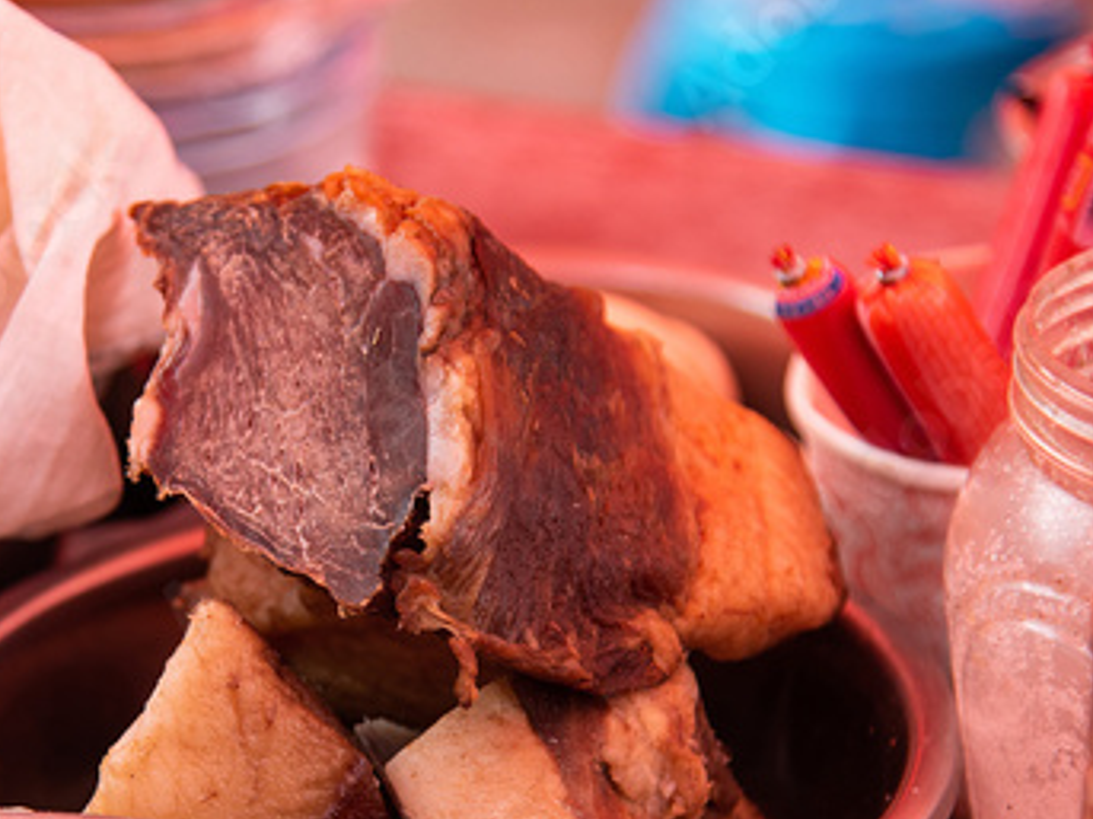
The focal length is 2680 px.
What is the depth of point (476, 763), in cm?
53.5
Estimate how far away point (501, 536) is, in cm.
52.1
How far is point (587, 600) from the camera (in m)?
0.54
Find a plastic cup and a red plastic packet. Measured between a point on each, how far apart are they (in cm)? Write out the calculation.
Plastic cup: at (881, 517), depth ≈ 62.6 cm
Red plastic packet: at (1040, 189), depth ≈ 64.2 cm
Offset across the image ≈ 8.9 cm
Depth offset = 64.2 - 62.6 = 1.6 cm
Total distance = √(offset across the image² + depth offset²) = √(8.9² + 1.6²) = 9.0 cm
